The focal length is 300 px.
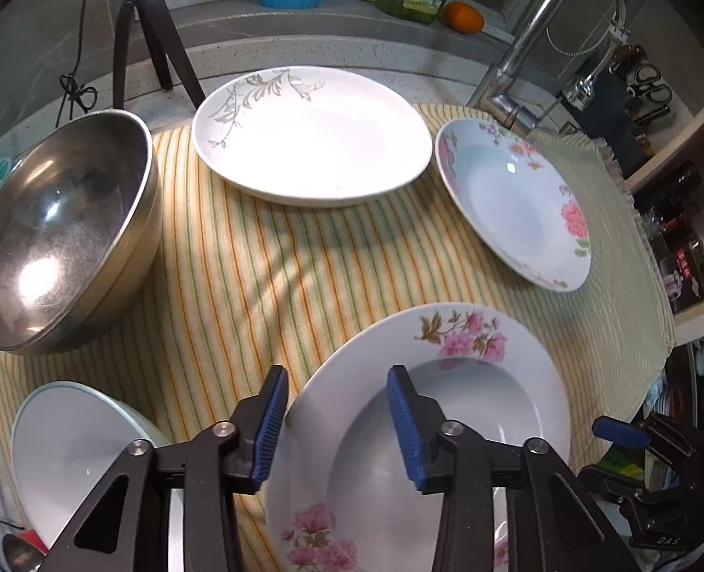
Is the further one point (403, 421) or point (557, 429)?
point (557, 429)

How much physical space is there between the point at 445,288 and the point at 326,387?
0.362 feet

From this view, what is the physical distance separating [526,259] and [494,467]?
0.20m

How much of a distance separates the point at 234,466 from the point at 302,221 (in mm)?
152

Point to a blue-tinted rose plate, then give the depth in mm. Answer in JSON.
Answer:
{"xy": [512, 199], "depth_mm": 244}

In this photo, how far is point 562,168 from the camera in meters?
0.32

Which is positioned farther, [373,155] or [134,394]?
[373,155]

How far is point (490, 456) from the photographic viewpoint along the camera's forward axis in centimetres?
6.8

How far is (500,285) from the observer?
0.21 meters

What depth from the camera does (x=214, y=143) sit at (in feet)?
0.61

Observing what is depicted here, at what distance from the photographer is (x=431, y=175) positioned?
0.757 ft

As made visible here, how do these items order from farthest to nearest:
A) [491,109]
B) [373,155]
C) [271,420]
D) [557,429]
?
1. [491,109]
2. [373,155]
3. [557,429]
4. [271,420]

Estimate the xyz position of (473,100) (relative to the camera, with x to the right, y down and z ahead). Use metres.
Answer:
(0.161, -0.243, 0.304)

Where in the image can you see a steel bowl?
(61,237)

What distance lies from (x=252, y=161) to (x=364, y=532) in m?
0.26

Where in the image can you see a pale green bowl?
(71, 463)

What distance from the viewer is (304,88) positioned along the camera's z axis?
23.7 cm

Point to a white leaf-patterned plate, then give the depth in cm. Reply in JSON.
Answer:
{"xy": [315, 132], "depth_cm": 22.4}

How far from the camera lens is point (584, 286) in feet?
0.79

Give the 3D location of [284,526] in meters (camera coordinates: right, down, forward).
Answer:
(-0.029, 0.109, 0.097)

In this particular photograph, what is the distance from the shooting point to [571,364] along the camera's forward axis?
0.663 ft
